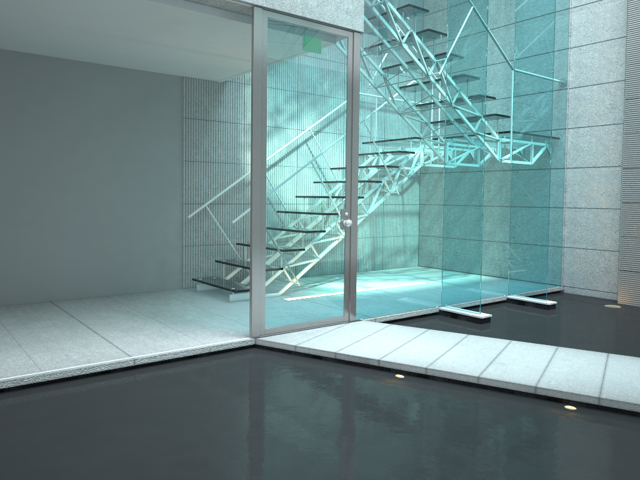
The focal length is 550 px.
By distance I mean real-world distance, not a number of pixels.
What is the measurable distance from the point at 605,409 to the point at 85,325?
123 inches

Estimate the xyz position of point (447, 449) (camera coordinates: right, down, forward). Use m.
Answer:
(0.48, 0.86, 2.09)

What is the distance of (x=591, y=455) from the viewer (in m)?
2.05

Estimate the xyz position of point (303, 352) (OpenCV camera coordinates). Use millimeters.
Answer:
(-98, 776, 3273)

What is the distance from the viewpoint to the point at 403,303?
4.28m

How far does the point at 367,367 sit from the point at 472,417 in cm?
79

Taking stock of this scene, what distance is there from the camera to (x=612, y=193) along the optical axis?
5.30m

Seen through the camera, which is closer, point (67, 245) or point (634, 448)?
point (634, 448)

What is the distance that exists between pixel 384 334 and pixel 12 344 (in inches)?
88.6

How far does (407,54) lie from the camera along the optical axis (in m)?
4.20

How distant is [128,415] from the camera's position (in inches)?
93.4

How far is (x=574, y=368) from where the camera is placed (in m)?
2.92

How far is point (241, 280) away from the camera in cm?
565

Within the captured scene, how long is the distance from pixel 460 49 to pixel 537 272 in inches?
80.7

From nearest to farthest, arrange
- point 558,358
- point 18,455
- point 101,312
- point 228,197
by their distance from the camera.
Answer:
point 18,455 < point 558,358 < point 101,312 < point 228,197

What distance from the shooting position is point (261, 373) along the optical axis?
2960mm

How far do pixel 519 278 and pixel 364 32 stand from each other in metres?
2.63

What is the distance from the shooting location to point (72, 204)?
4.65 m

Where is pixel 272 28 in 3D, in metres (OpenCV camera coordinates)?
(-0.30, -1.20, 3.46)

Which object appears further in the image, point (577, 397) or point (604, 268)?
point (604, 268)

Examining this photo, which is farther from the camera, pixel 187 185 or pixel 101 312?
pixel 187 185

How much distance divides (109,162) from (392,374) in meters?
3.18

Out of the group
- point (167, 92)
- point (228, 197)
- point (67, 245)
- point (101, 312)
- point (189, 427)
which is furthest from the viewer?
point (228, 197)
